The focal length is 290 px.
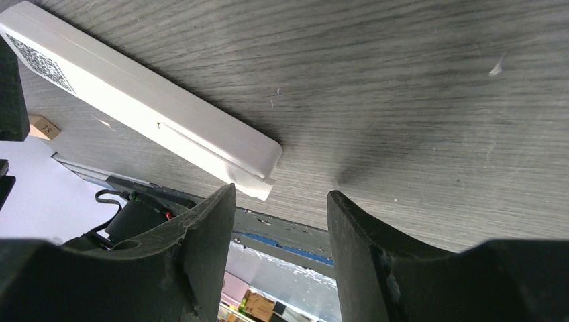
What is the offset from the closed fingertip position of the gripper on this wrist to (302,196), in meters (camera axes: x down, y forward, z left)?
(0.005, 0.032, -0.014)

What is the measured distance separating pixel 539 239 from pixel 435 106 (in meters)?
0.077

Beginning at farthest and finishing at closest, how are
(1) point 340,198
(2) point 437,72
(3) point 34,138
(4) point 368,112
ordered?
(3) point 34,138 → (1) point 340,198 → (4) point 368,112 → (2) point 437,72

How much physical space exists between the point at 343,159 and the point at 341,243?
0.128 ft

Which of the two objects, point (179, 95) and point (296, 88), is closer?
point (296, 88)

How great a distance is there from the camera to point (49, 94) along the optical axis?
254 mm

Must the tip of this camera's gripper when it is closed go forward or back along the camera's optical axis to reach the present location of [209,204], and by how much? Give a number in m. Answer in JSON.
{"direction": "back", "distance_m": 0.036}

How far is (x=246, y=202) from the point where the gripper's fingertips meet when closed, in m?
0.095

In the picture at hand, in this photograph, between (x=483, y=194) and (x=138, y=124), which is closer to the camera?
(x=483, y=194)

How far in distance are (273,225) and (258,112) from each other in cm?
14.7

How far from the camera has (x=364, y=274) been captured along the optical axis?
7.9cm

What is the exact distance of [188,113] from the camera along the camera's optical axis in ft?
0.444

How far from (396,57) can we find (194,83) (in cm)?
9.3

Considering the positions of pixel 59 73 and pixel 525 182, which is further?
pixel 59 73

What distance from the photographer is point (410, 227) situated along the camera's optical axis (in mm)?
151

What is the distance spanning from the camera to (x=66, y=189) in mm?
567

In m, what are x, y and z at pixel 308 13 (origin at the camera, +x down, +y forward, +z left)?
(-0.042, 0.082, -0.007)

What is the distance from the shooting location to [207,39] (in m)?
0.109

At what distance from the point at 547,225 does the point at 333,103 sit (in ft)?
0.297

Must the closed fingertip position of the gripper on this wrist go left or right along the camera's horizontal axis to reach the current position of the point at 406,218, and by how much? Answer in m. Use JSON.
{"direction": "right", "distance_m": 0.064}

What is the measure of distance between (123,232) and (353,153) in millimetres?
324

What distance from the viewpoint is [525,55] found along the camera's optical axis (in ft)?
0.217

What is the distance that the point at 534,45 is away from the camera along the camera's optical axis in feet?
0.210

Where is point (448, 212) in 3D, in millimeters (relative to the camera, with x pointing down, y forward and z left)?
(22, 127, -71)

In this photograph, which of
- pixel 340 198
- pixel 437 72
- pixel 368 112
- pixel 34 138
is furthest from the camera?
pixel 34 138

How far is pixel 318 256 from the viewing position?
264 mm

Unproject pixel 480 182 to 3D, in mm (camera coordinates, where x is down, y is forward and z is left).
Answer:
(8, 104, -70)
